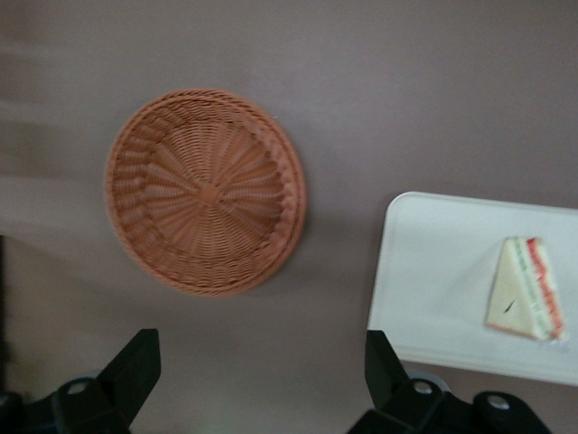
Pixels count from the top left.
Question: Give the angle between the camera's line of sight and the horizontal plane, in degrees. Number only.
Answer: 78

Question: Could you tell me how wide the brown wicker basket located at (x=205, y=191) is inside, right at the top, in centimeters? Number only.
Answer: 27.3

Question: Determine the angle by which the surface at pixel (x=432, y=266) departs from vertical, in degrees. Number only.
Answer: 89

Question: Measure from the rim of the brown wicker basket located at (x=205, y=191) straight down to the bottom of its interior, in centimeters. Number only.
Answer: 4.5

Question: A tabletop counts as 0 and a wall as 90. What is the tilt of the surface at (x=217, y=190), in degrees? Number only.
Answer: 1

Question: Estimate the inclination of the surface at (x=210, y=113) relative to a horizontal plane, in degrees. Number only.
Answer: 59

